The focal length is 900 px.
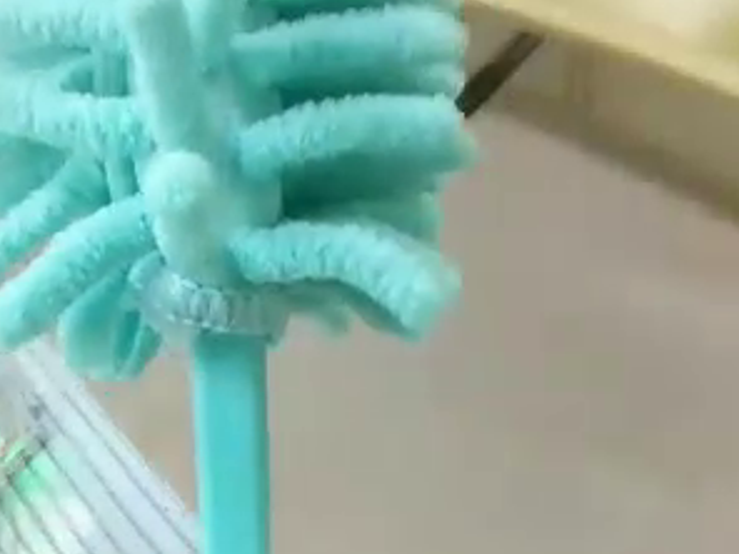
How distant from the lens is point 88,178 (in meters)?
0.10

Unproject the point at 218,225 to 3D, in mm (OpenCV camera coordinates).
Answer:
(-16, -6, 95)

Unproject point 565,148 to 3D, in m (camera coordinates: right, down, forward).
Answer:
(0.165, -0.109, 0.744)

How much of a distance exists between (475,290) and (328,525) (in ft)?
0.70

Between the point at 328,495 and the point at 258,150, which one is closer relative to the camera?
the point at 258,150

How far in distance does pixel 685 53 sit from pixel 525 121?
0.25 m

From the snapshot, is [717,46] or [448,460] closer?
[717,46]

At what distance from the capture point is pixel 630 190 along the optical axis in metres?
0.69

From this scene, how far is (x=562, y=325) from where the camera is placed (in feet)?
2.14

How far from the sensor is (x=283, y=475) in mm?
672

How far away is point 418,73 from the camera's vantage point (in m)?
0.10

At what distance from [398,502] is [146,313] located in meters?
0.54

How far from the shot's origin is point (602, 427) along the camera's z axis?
595 mm

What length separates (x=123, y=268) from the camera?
10.3 cm

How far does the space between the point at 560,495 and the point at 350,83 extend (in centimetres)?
52.2

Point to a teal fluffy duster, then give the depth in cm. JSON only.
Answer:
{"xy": [203, 71], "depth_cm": 9.5}

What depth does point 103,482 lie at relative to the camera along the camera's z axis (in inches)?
35.59

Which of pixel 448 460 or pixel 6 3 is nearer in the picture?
pixel 6 3
